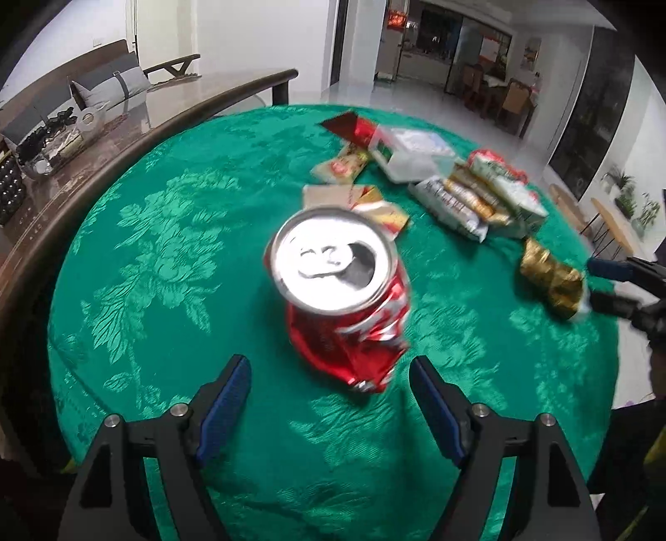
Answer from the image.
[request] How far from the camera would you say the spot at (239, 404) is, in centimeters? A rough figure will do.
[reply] 10
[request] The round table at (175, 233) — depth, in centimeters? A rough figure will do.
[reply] 18
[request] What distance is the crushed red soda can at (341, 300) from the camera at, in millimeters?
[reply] 100
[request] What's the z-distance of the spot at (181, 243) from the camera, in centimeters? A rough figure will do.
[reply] 17
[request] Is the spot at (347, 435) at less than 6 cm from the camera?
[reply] No.
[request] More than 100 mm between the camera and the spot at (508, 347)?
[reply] Yes.
